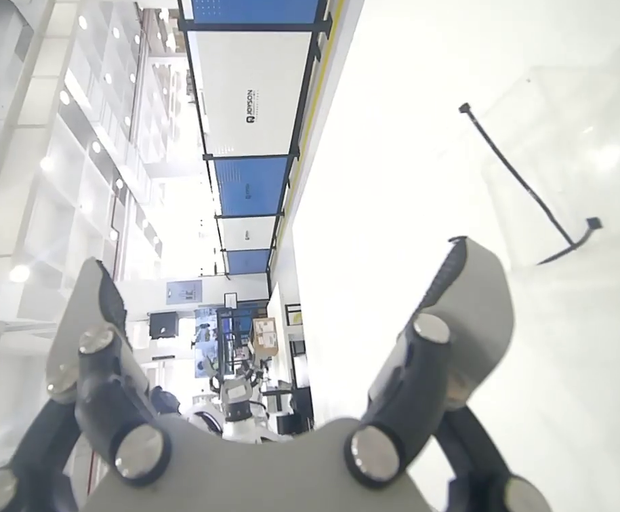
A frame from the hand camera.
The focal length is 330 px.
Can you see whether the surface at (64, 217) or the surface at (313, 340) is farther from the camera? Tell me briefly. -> The surface at (64, 217) is further.
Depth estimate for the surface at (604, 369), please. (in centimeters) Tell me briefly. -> About 18.6cm from the camera.
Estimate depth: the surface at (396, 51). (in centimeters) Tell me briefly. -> The depth is 34.2cm.
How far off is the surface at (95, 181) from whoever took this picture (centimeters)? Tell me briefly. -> Somewhere near 420.4cm.
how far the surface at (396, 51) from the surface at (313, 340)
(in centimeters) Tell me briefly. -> Best guess: 63.6cm.
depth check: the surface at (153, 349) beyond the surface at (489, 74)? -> Yes
